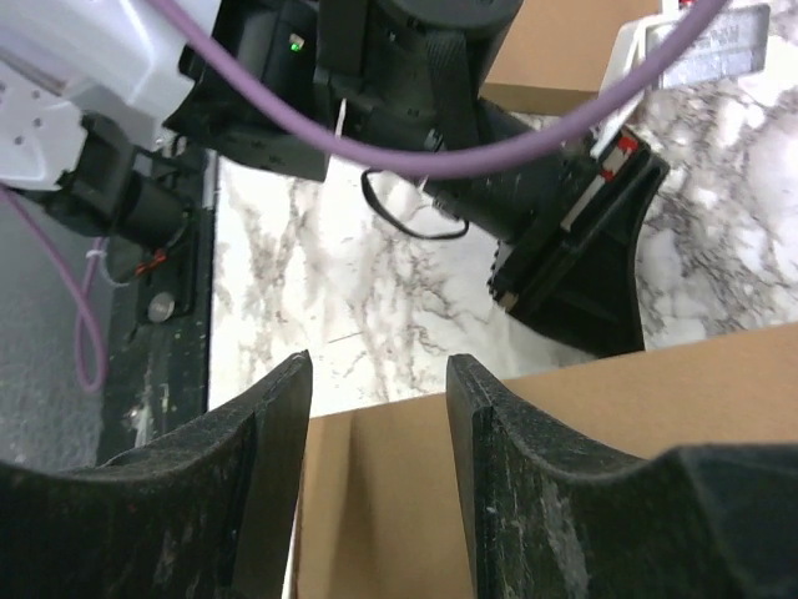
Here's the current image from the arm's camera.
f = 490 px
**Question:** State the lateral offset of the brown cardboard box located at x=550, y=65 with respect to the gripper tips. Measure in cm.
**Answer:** right: 11.5 cm

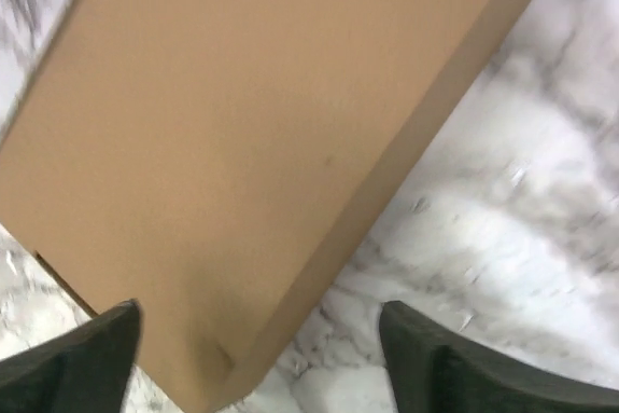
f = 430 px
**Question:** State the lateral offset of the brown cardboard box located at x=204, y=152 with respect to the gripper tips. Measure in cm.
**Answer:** left: 2.4 cm

